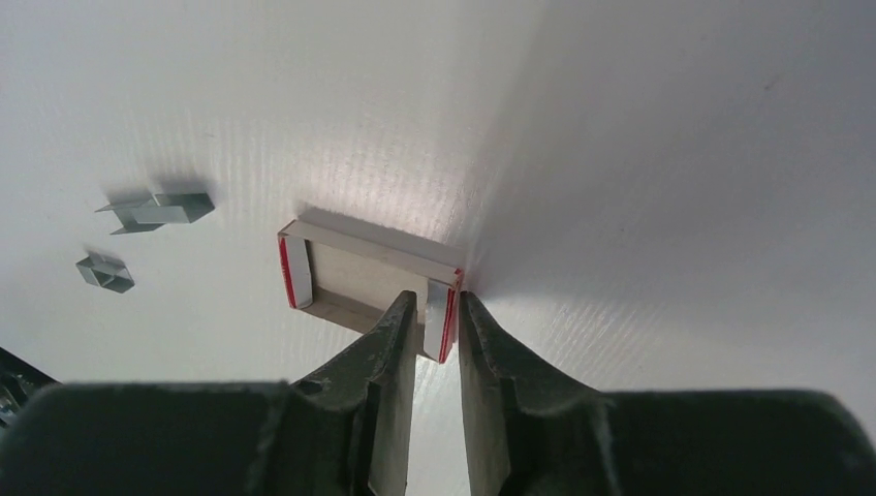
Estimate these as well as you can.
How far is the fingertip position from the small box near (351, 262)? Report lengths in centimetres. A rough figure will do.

4

